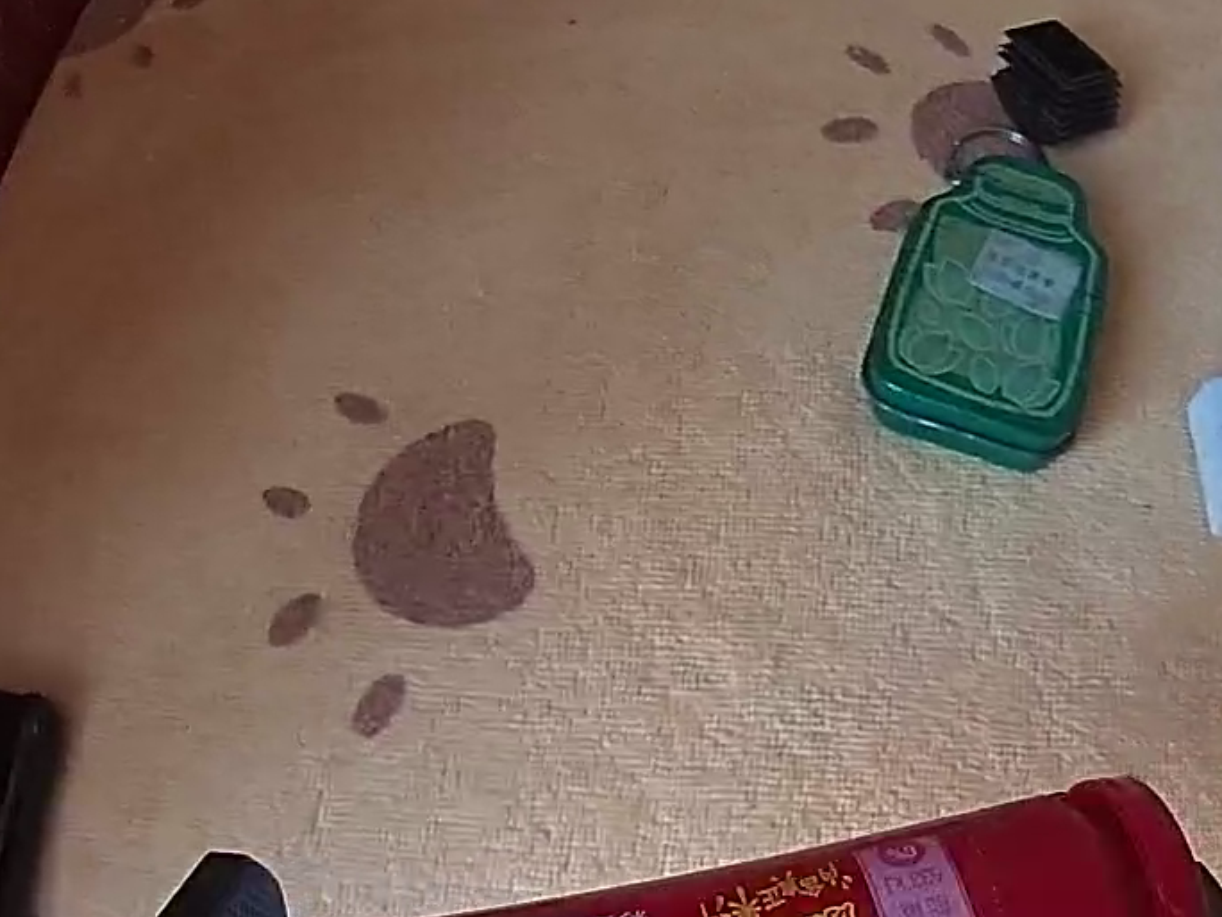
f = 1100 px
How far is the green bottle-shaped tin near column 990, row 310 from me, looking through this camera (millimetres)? about 208 mm
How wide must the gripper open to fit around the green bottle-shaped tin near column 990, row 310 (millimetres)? about 42 mm
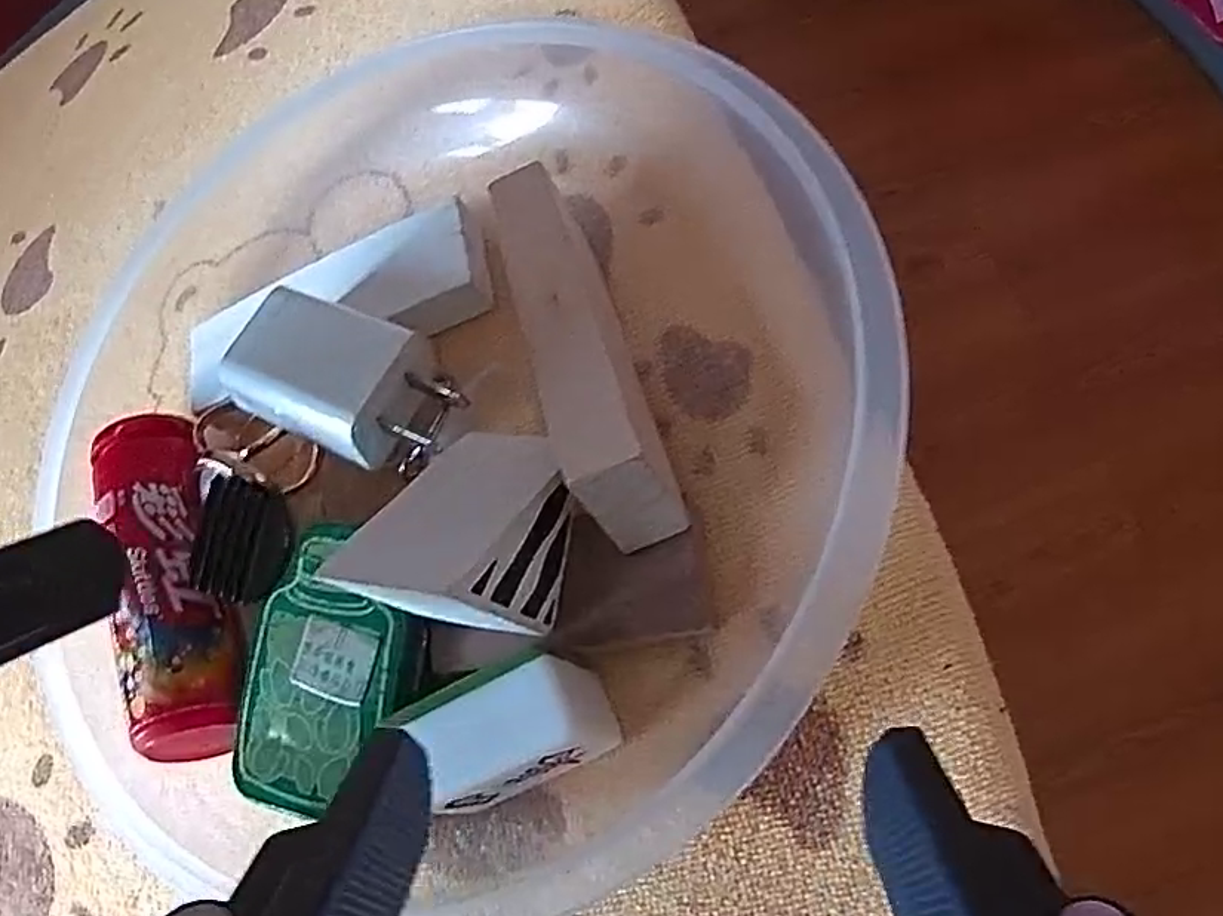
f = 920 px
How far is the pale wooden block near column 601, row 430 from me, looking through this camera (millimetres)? about 160 mm
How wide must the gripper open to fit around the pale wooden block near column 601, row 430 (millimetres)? about 19 mm
